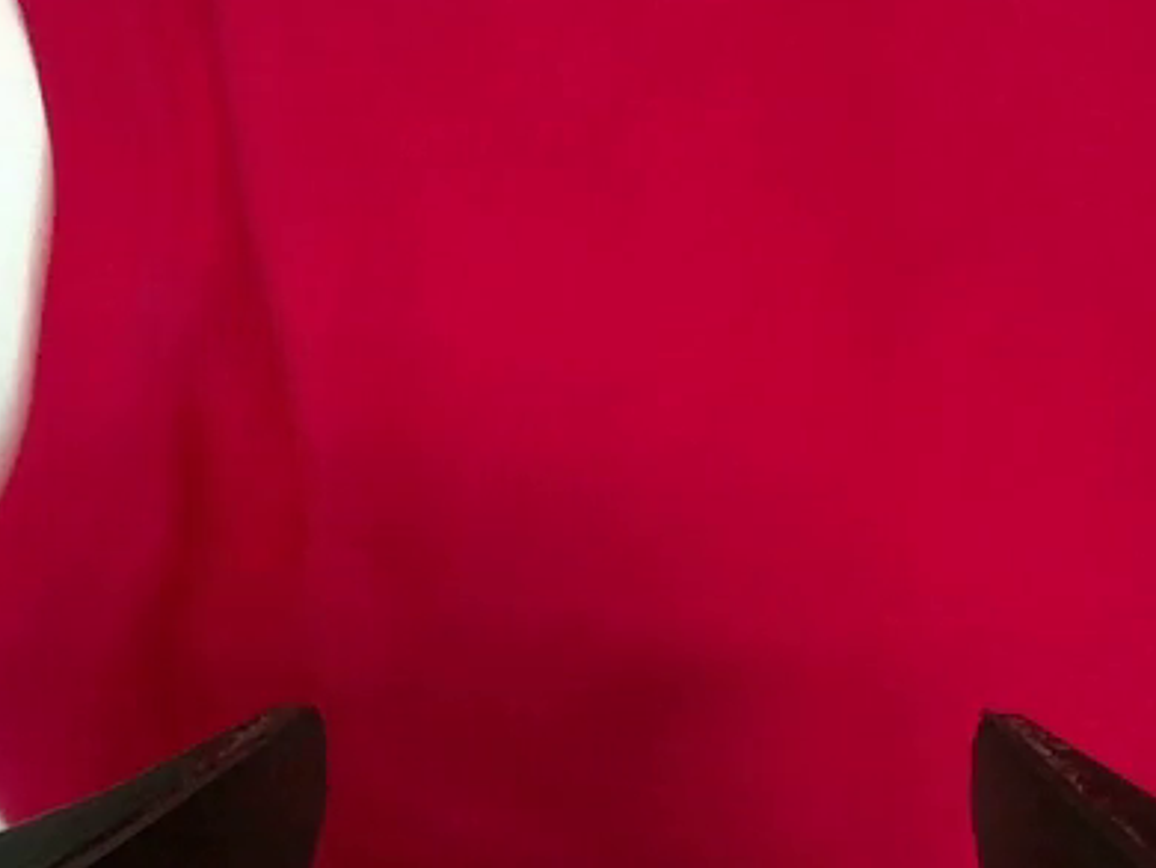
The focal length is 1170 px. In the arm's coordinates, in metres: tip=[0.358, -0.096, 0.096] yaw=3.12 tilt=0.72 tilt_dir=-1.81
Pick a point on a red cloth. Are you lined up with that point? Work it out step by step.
Red cloth: pixel (656, 351)
Where the gripper would land, going straight down: (586, 621)
Gap right in the picture: about 0.014 m
Gap up in the picture: about 0.051 m
Picture right, in the arm's axes = (cos(yaw), sin(yaw)) = (cos(3.12), sin(3.12)) = (-1.000, 0.022)
Picture up, in the arm's axes = (-sin(yaw), cos(yaw)) = (-0.022, -1.000)
Move = gap right * picture right + gap up * picture up = 0.014 * (-1.000, 0.022) + 0.051 * (-0.022, -1.000) = (-0.015, -0.051) m
New position = tip + move = (0.358, -0.096) + (-0.015, -0.051) = (0.343, -0.147) m
Length of the move = sqrt((-0.015)^2 + (-0.051)^2) = 0.053 m
Lined up (within 0.02 m)? 0.053 >= 0.02, so no
